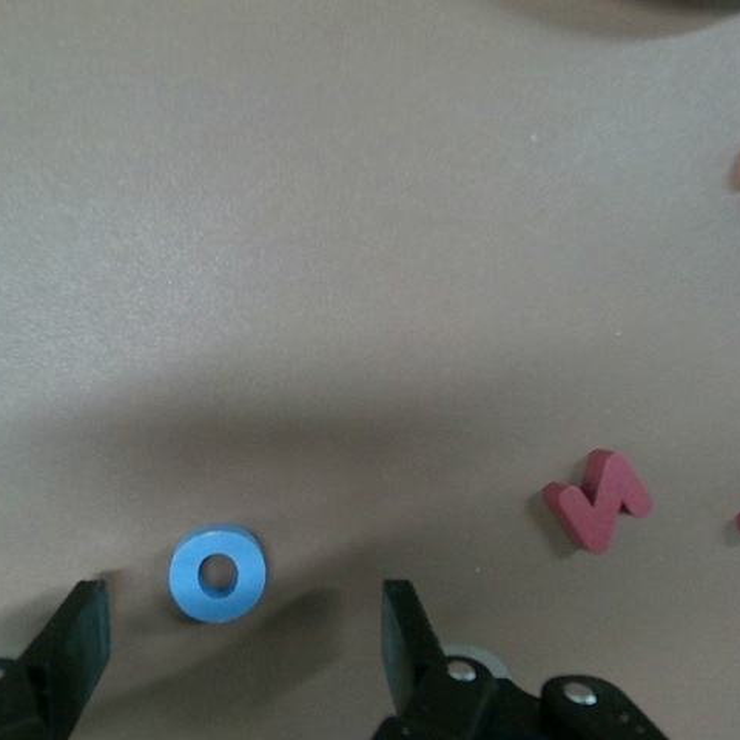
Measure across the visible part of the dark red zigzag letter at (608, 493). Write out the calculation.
Actual size ~ 2.6 cm
Edges: (564, 527), (636, 473)
Size in pixels = sqrt((636 - 564)**2 + (527 - 473)**2) = 90 px
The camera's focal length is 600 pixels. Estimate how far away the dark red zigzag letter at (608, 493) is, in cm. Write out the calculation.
Distance from the camera = focal length * actual size / size in pixels = 600 * 2.6 / 90 = 17.3 cm
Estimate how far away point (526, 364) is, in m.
0.17
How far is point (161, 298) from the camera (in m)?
0.16
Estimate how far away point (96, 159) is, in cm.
15.5
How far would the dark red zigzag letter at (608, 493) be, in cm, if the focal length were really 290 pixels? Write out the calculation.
Distance from the camera = focal length * actual size / size in pixels = 290 * 2.6 / 90 = 8.4 cm
